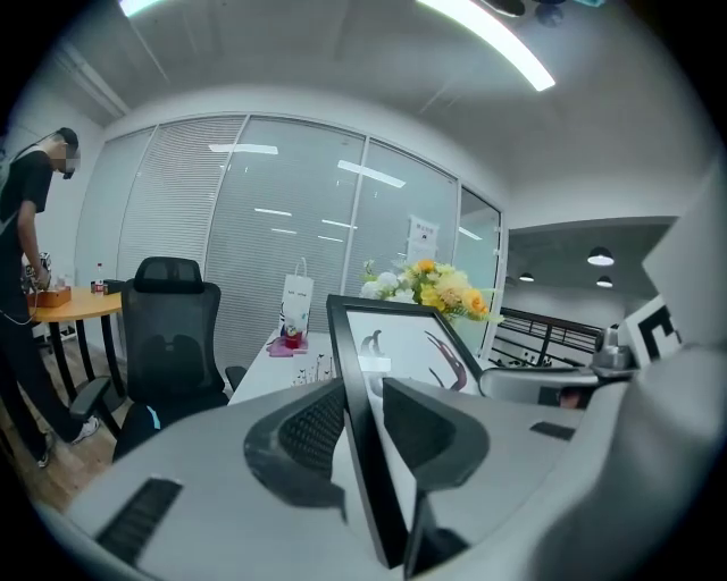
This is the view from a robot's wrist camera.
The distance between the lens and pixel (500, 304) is 1.78 m.
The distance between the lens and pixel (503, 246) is 1.81 m.
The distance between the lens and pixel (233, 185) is 1.00 m.
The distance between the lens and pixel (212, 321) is 0.70 m.
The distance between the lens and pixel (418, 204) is 1.44 m.
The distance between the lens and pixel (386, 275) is 0.34 m.
